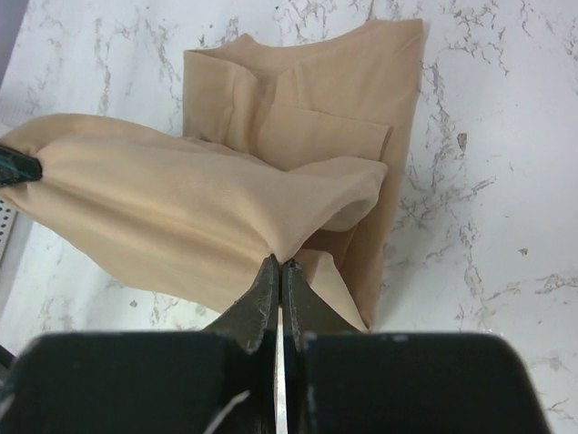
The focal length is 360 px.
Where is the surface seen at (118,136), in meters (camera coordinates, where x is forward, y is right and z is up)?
(0.243, -0.117, 0.056)

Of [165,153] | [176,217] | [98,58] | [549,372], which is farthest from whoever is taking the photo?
[98,58]

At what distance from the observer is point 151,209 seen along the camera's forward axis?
7.64 inches

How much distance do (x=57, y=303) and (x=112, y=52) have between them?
0.34 metres

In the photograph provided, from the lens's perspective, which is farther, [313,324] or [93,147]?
[93,147]

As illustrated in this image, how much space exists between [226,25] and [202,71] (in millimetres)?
78

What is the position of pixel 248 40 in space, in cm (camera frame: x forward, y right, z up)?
(38.6, -4.4, 19.2)

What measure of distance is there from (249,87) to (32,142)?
19.7 centimetres

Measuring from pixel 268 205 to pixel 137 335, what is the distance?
136 millimetres

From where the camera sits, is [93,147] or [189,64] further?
[189,64]

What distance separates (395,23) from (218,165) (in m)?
0.24

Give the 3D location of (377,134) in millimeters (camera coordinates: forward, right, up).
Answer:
(314, 78, 73)

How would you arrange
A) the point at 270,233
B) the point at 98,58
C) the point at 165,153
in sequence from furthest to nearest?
the point at 98,58 > the point at 165,153 > the point at 270,233

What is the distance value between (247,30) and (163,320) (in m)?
0.33

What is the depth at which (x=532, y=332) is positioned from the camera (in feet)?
0.81

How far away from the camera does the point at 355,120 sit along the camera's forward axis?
0.32 metres

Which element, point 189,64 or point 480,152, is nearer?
point 480,152

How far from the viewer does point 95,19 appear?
50.3cm

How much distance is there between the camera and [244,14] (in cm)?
39.4

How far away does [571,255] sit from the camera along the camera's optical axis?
0.807 ft

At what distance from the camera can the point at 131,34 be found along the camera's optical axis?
466 millimetres

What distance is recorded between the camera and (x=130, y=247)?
203 mm

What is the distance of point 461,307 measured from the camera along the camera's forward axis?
0.27 m
